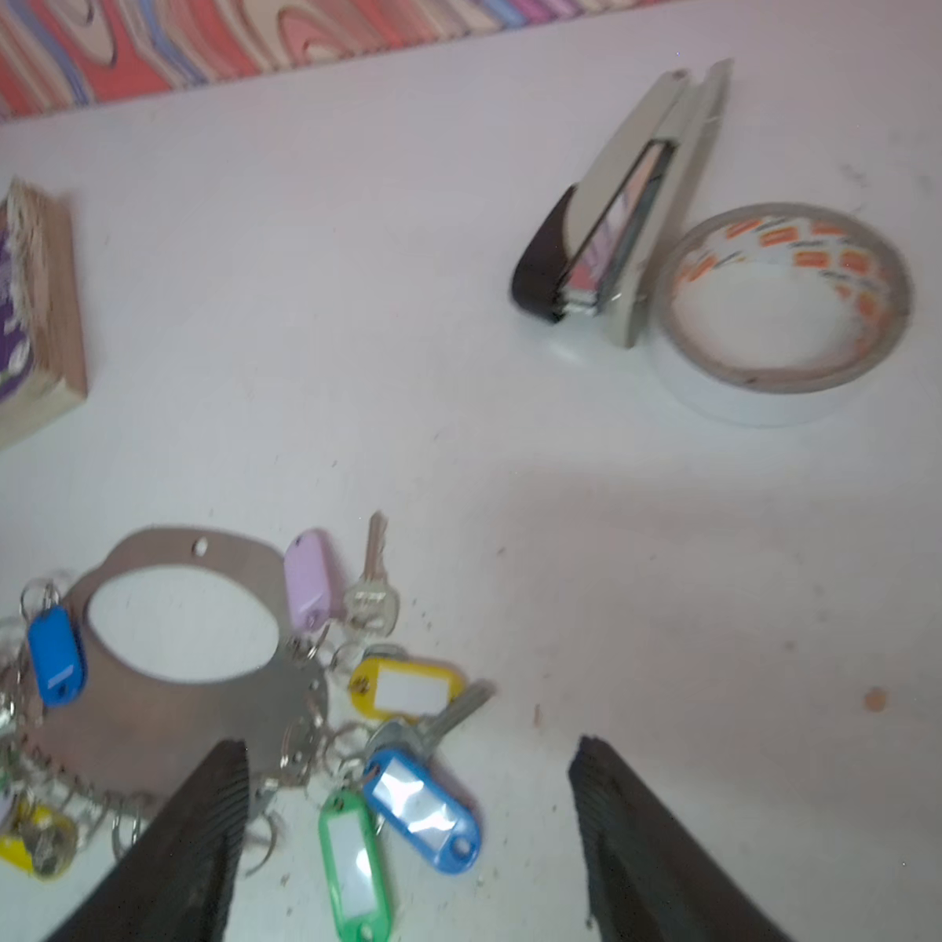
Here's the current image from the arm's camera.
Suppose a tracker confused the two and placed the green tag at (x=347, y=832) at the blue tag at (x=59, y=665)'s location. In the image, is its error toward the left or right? Left.
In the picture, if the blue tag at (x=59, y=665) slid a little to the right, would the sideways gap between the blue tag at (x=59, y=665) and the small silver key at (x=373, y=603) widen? No.
